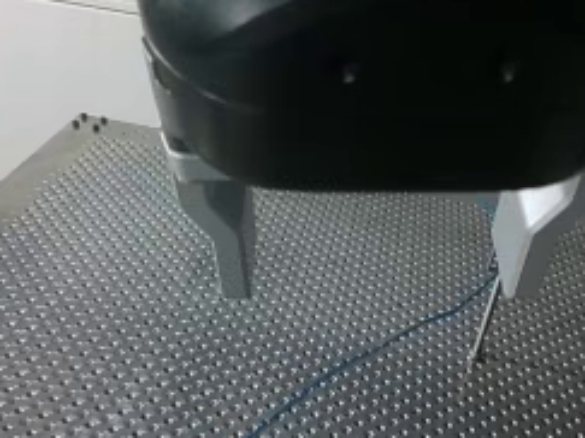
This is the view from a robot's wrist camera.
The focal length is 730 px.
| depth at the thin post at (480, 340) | 723 mm |
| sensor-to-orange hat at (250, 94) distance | Not in this picture |
